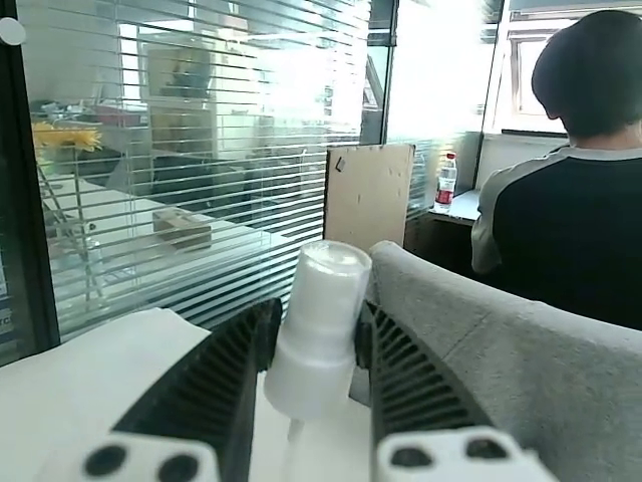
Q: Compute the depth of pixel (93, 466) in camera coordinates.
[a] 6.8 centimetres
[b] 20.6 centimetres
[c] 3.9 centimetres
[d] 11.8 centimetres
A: [a]
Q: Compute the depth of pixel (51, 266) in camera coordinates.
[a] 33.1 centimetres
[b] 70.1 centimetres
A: [b]
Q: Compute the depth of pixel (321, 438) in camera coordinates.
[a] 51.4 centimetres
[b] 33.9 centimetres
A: [a]
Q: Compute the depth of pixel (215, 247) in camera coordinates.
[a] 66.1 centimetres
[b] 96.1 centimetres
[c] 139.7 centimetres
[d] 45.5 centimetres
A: [b]
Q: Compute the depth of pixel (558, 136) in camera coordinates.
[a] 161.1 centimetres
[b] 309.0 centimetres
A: [a]
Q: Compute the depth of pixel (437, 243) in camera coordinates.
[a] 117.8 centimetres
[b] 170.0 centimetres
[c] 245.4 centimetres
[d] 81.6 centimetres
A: [b]
